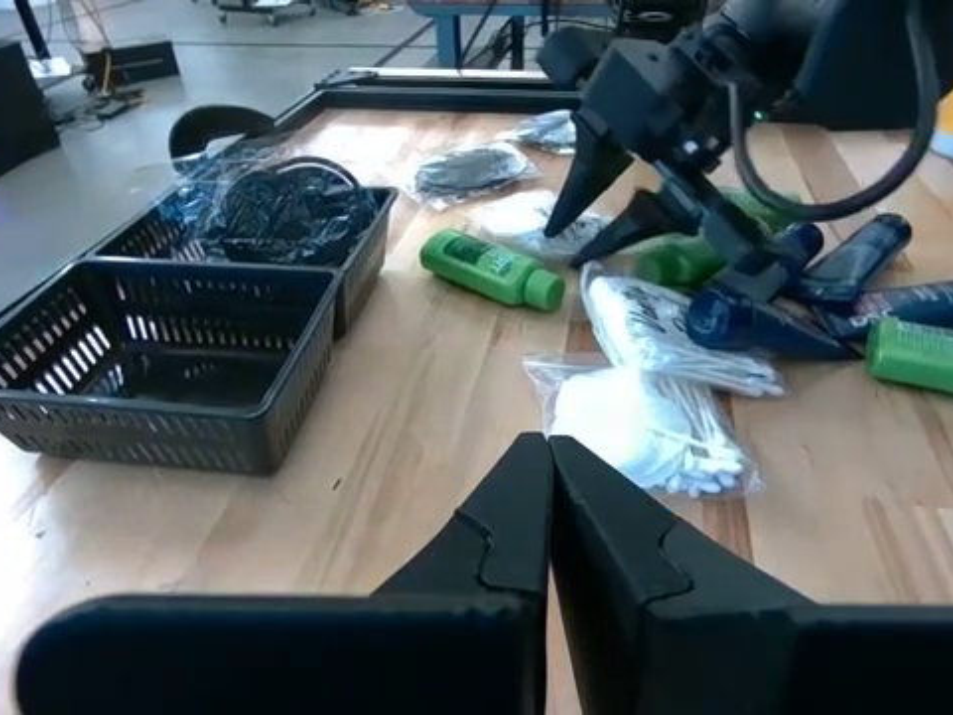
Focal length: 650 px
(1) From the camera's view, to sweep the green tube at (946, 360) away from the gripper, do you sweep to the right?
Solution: Yes
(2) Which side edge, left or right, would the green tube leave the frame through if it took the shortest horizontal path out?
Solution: Right
